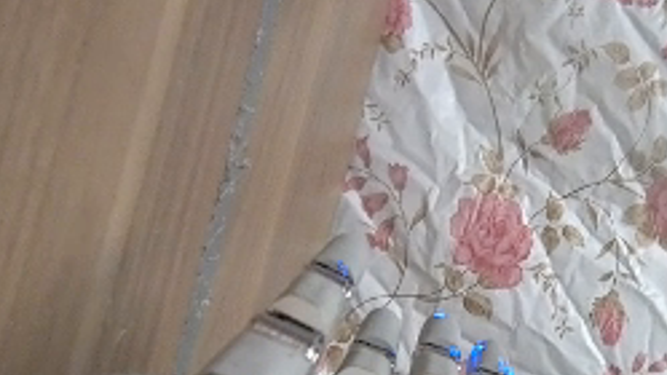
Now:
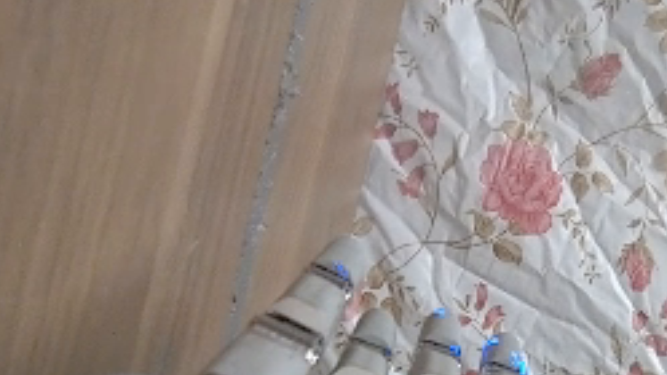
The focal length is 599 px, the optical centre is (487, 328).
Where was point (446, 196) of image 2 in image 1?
[415, 249]
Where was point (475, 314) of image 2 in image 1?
hidden
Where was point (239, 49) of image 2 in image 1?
[175, 132]
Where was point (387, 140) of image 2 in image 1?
[356, 193]
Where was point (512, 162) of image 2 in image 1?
[483, 215]
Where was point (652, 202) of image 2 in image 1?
[623, 255]
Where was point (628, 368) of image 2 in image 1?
out of view
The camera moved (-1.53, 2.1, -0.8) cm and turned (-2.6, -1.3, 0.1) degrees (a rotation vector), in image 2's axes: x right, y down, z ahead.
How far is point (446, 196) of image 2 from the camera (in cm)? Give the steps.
Same point in image 1: (415, 249)
Lens distortion: small, but non-square pixels can throw off triangulation
Estimated depth: about 54.6 cm
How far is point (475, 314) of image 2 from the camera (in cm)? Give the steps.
Same point in image 1: hidden, so can't triangulate
Estimated depth: about 55.6 cm
